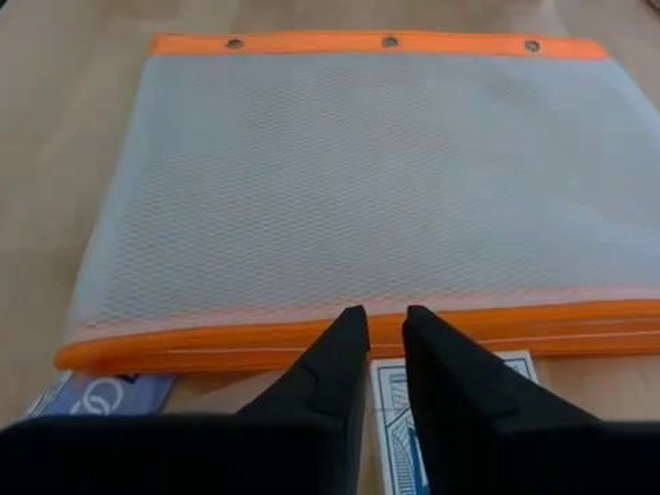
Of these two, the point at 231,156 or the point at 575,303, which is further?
the point at 231,156

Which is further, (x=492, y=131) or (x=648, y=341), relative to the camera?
(x=492, y=131)

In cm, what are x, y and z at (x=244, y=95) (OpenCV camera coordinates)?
(-5.0, -8.8, 26.2)

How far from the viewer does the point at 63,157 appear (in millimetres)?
250

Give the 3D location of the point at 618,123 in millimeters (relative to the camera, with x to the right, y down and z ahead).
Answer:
(170, -73, 257)

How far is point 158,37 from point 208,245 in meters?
0.18

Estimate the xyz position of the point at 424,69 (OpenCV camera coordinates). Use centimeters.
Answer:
(6.0, -11.3, 28.2)

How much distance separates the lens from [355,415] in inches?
2.71

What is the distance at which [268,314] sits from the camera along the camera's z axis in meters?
0.18

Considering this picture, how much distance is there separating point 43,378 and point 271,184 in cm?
12.8

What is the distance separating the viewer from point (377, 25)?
0.34 m

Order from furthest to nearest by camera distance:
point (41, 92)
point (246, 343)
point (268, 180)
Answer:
point (41, 92)
point (268, 180)
point (246, 343)

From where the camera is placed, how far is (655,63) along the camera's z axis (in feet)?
1.09

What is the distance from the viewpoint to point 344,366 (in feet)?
0.24

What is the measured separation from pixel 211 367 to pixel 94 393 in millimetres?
44

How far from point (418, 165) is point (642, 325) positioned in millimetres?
125

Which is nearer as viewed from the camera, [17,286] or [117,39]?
[17,286]

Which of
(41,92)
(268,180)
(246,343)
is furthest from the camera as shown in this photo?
(41,92)

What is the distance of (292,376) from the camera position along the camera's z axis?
0.07 m

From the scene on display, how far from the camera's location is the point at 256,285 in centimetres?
18.5

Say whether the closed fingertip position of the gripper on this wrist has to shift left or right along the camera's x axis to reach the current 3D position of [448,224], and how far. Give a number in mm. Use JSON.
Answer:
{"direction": "right", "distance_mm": 42}

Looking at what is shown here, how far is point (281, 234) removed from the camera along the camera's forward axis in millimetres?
202

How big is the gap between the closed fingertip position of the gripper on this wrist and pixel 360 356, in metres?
0.03

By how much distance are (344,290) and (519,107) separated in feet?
0.55

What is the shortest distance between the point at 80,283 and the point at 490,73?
25.8cm

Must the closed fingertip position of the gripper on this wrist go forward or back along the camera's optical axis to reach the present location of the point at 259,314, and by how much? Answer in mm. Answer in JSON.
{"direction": "forward", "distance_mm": 68}

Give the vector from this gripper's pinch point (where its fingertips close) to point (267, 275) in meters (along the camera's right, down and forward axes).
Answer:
(-0.040, -0.007, 0.079)
